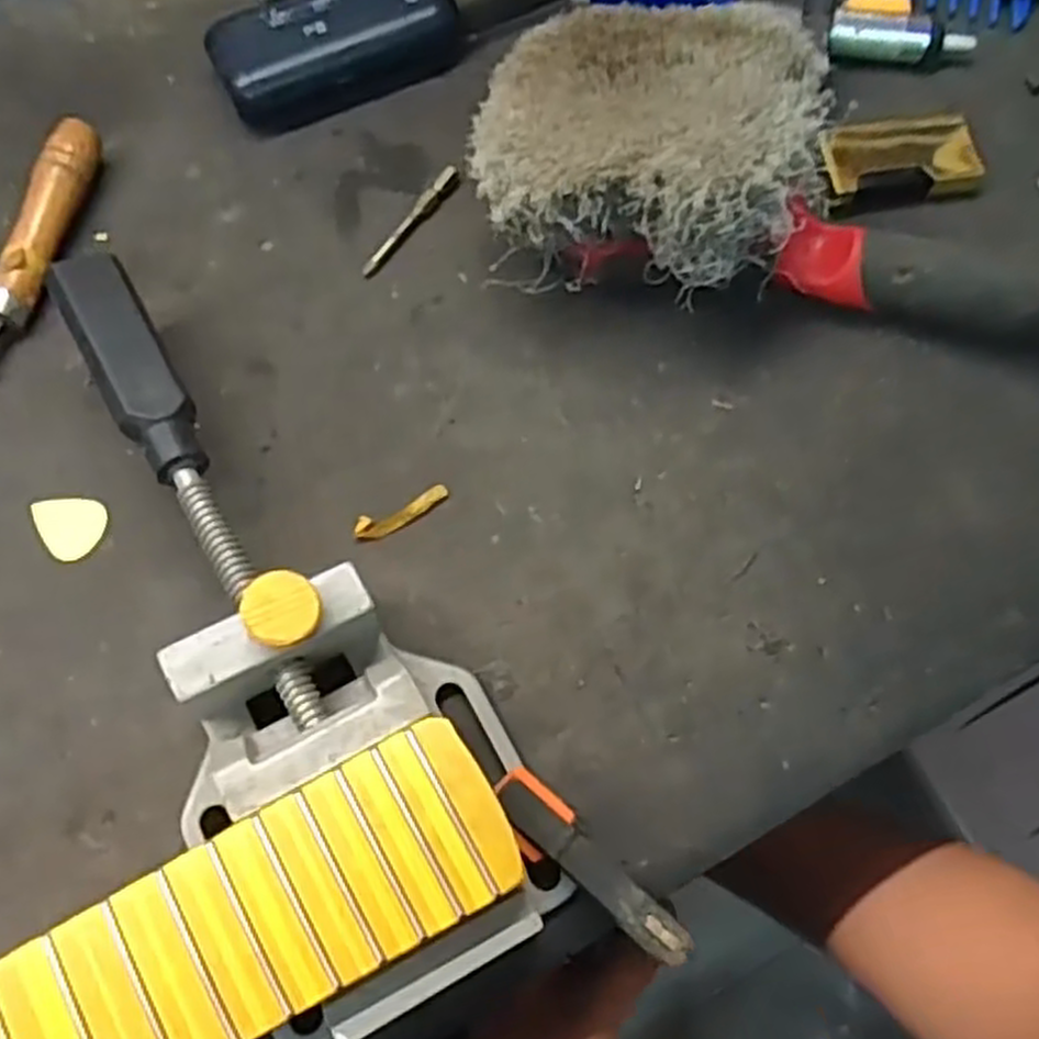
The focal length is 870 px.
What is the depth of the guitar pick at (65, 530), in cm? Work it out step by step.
Opposite edges: (31, 519), (109, 519)
Real span ~ 3.0 cm
Apparent span = 109 - 31 = 78 px
Distance = focal length * real span / apparent span = 870 * 3.0 / 78 = 33.5 cm
